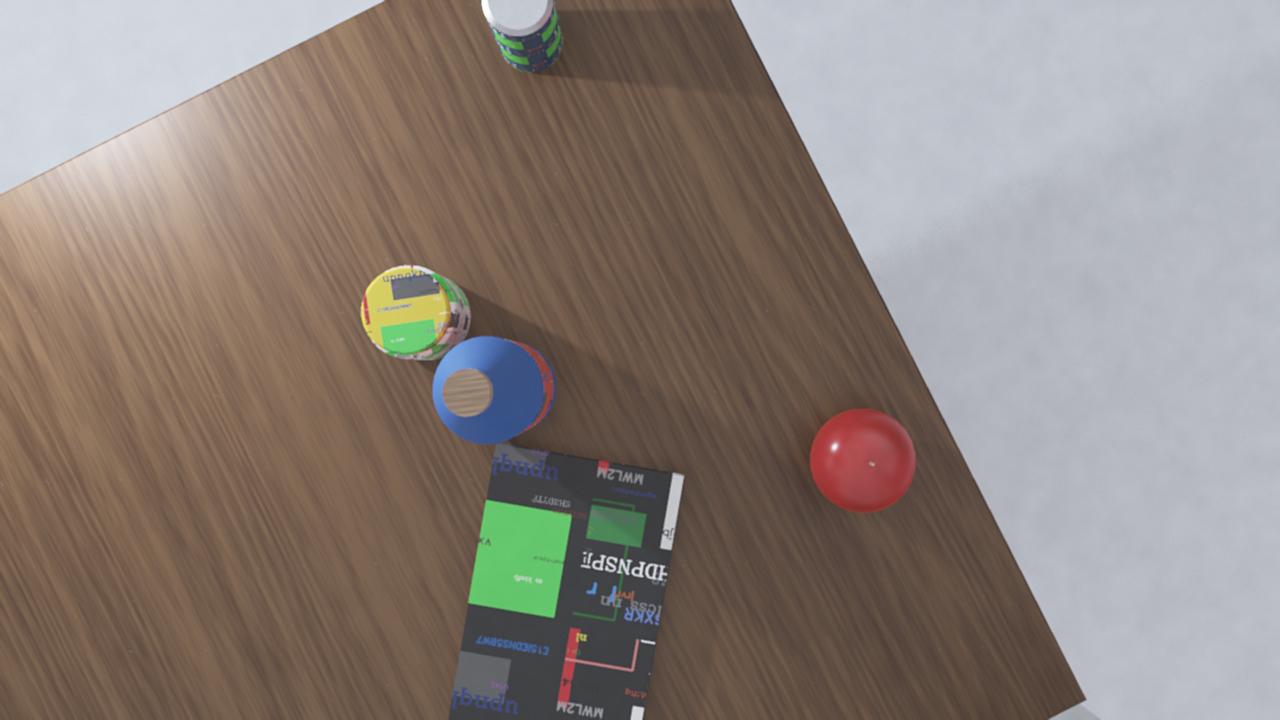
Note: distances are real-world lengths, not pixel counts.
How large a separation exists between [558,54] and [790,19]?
0.891 m

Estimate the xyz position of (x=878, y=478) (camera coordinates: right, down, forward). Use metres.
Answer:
(0.187, 0.093, 1.086)

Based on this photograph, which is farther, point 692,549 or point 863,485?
point 692,549

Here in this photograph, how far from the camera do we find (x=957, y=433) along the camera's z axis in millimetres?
1964

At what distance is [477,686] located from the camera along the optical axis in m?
1.141

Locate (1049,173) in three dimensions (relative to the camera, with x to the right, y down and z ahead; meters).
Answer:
(0.581, -0.265, 1.967)

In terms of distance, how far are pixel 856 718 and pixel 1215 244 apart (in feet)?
3.695

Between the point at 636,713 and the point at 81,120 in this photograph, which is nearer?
the point at 636,713

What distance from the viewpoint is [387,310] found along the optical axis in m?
1.045

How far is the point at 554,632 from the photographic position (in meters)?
1.141

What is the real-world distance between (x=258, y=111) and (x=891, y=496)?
24.10 inches

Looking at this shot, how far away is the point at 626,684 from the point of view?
3.744 ft

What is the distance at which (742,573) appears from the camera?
116.1cm

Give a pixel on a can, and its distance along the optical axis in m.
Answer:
(525,32), 1.033 m

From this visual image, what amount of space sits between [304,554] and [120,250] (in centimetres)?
29.8

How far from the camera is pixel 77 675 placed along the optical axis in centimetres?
116.1

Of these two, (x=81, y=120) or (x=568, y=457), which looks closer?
(x=568, y=457)

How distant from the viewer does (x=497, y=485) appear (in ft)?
3.748
